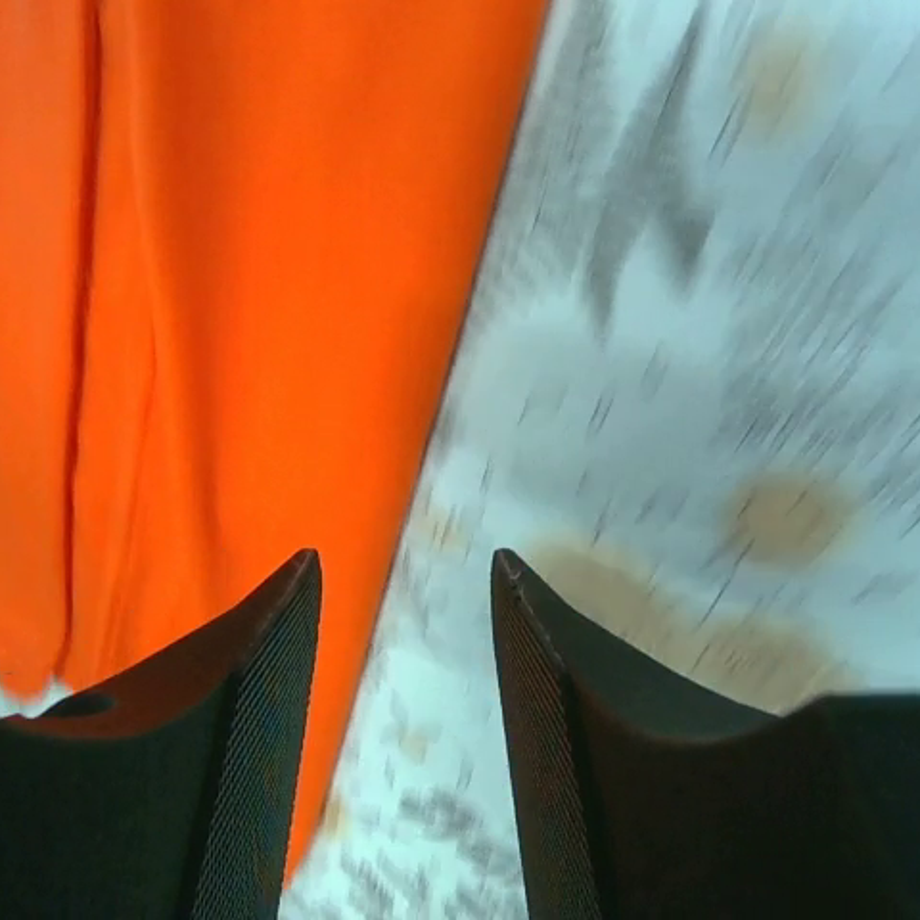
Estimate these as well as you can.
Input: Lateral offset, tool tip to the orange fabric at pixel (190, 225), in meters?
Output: 0.059 to the left
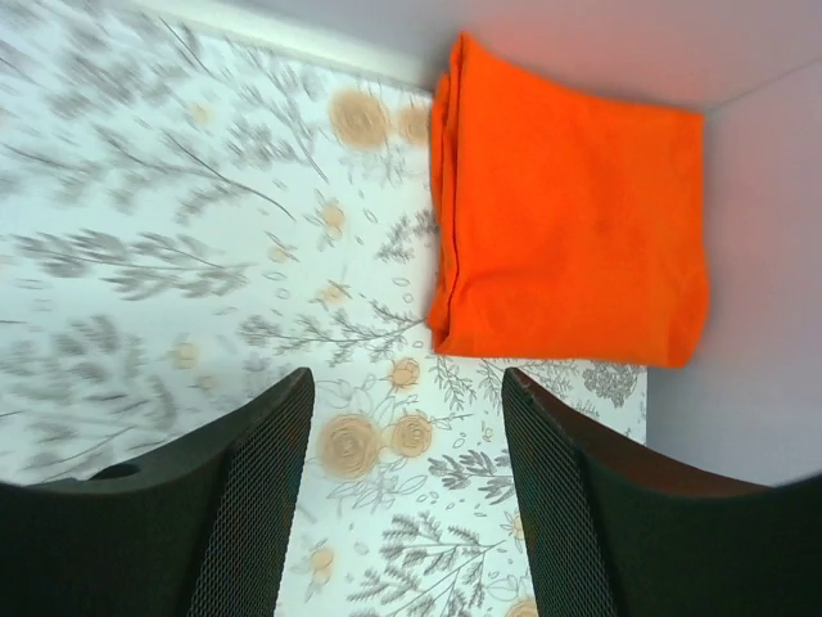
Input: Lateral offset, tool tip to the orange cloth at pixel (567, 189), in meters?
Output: 0.108 to the right
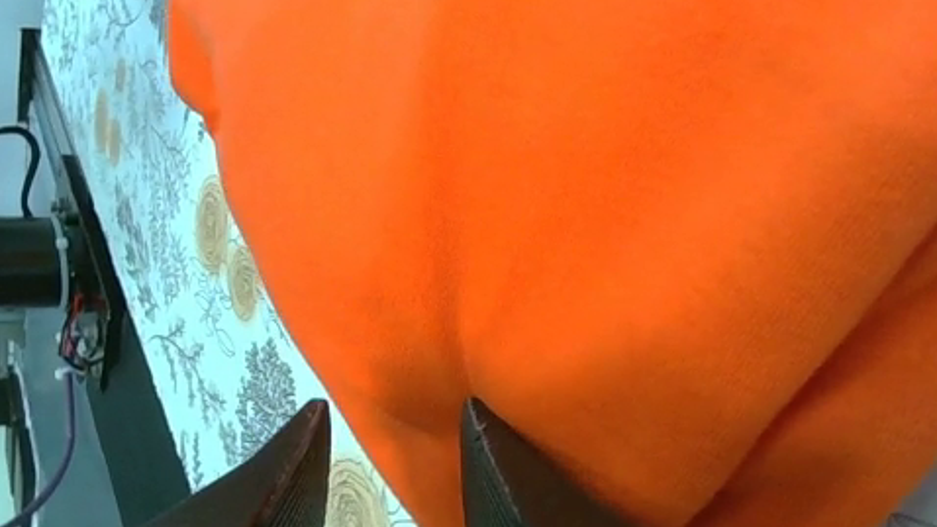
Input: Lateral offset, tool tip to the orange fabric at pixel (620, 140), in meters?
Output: 0.031 to the right
